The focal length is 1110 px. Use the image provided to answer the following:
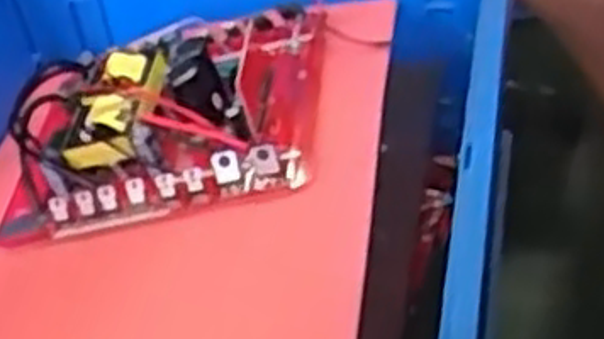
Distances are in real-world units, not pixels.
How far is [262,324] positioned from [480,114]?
0.198m

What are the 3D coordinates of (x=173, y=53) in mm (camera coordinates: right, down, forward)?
(-79, -71, 696)

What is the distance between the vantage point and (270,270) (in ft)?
2.057

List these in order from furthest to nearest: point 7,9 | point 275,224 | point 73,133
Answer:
point 7,9, point 73,133, point 275,224

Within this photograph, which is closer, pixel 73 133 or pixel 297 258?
pixel 297 258

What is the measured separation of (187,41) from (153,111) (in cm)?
6.7

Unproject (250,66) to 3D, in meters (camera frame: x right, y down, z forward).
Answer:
(-0.034, -0.068, 0.746)

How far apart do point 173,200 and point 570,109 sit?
37.32 inches

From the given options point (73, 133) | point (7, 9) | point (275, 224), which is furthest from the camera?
point (7, 9)

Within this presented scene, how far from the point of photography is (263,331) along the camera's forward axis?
2.103 ft

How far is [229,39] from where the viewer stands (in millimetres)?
745

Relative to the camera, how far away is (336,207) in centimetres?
60.5

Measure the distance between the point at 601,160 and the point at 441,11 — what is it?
2.564 ft

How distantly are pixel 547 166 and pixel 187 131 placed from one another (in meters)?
0.982

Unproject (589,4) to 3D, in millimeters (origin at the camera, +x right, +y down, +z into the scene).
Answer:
(273, -157, 1046)

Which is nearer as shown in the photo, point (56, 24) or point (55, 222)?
point (55, 222)

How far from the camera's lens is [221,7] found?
32.05 inches

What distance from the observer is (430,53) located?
2.596 feet

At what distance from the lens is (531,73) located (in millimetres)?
1457

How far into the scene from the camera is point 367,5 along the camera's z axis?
0.746 metres

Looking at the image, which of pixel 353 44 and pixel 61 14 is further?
pixel 61 14

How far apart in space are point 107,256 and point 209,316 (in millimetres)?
68

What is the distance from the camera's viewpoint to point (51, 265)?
0.663 m
